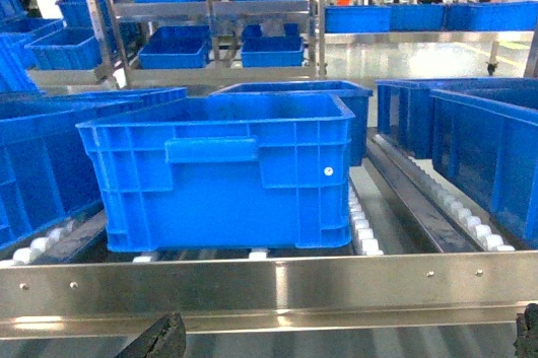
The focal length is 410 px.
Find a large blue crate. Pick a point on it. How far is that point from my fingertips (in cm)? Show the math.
Where the fingertips would meet: pixel (344, 325), depth ≈ 10.1 cm
Large blue crate: pixel (229, 170), depth ≈ 46.8 cm
Forward = object depth - fingertip depth = 46.8 - 10.1 = 36.7 cm
Right of the fingertips ≈ -9.9 cm
Down from the fingertips ≈ -9.6 cm
Straight-line distance = √(forward² + right² + down²) = √(36.7² + (-9.9)² + (-9.6)²) = 39.2 cm
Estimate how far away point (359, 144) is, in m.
0.927
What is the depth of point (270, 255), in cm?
52.3
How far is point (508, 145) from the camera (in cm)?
55.6
